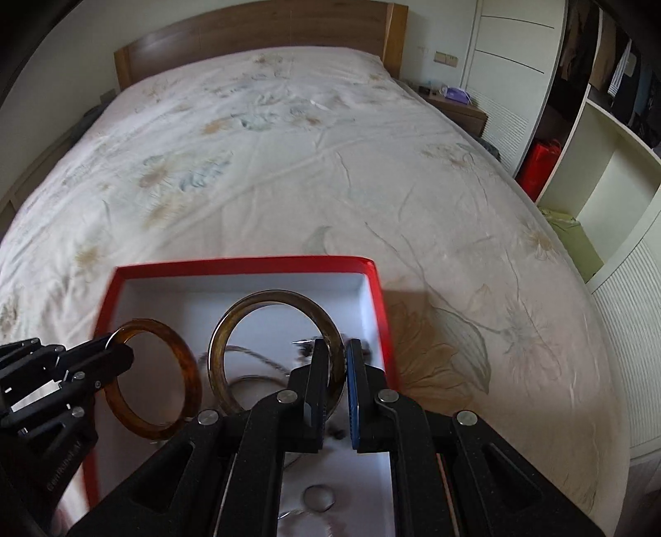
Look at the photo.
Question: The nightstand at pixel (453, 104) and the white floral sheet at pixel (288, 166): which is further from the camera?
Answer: nightstand

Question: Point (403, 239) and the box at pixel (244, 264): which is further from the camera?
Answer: point (403, 239)

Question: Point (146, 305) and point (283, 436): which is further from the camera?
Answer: point (146, 305)

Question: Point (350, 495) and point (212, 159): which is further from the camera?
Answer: point (212, 159)

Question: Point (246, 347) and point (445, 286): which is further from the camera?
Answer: point (445, 286)

